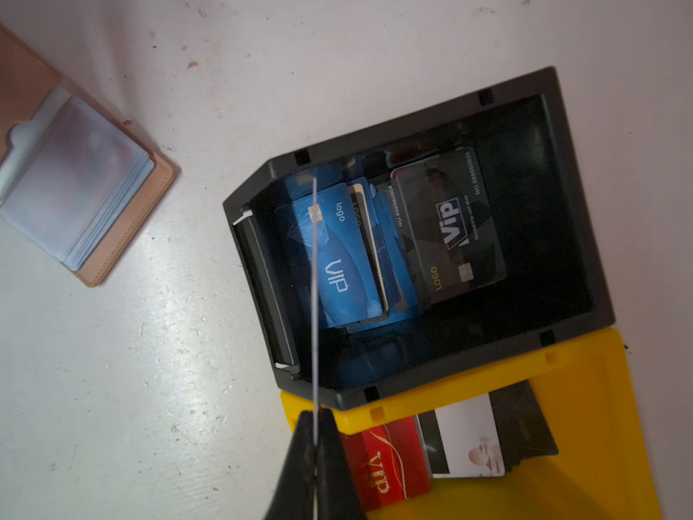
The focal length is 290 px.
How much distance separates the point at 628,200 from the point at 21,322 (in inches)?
18.28

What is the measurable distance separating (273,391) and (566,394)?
0.190 m

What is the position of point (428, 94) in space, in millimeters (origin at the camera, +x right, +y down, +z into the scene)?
(58, -112, 218)

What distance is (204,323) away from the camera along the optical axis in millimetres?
210

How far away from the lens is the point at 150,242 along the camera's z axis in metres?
0.203

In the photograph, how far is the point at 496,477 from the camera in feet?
0.717

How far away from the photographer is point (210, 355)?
8.34 inches

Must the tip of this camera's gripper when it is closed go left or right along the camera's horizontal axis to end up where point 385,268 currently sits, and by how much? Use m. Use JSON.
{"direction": "right", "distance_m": 0.036}

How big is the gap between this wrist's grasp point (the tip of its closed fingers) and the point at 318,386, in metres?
0.063

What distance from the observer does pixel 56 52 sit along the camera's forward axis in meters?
0.191

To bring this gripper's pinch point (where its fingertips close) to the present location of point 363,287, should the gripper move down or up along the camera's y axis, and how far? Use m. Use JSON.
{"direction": "up", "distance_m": 0.033}

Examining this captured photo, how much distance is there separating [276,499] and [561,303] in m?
0.171

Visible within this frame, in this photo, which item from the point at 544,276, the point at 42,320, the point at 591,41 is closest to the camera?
the point at 544,276

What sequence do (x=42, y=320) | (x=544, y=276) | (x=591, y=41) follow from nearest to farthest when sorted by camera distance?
1. (x=544, y=276)
2. (x=42, y=320)
3. (x=591, y=41)

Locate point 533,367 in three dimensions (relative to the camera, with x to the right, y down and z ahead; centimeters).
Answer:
(9.0, 4.9, 15.1)

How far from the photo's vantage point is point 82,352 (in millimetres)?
203

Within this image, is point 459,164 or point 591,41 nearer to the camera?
point 459,164

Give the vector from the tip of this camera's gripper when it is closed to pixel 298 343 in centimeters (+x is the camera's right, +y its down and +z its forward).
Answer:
(-2.0, -0.2, 8.3)

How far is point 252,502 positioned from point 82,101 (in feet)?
0.997

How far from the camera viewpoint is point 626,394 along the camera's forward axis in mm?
157

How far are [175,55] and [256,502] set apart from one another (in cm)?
32.2

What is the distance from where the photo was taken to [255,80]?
8.07 inches

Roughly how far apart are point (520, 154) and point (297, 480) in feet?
0.580

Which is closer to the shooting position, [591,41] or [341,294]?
[341,294]

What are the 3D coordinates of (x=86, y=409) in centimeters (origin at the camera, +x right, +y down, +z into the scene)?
(-20.1, 10.8, 20.5)

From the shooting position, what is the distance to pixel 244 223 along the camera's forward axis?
0.564 feet

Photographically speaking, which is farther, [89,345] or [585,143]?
[585,143]
